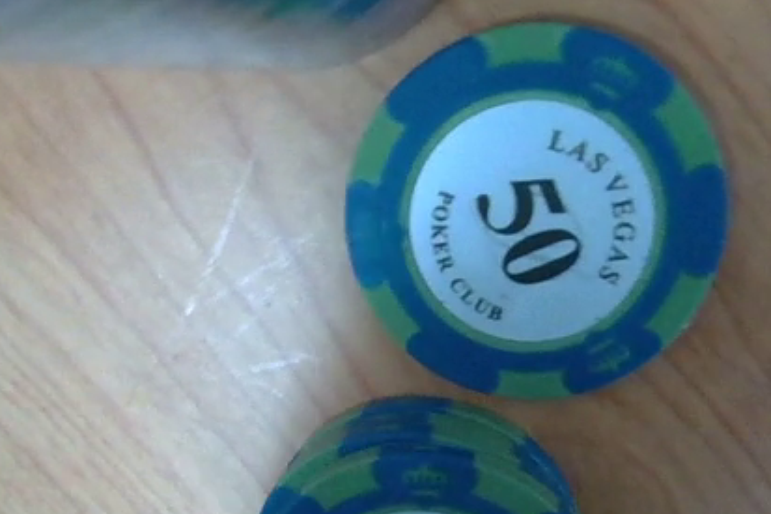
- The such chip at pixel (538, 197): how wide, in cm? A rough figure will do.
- 4 centimeters, roughly.
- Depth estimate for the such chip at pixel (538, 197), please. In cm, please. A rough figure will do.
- That's 7 centimeters.
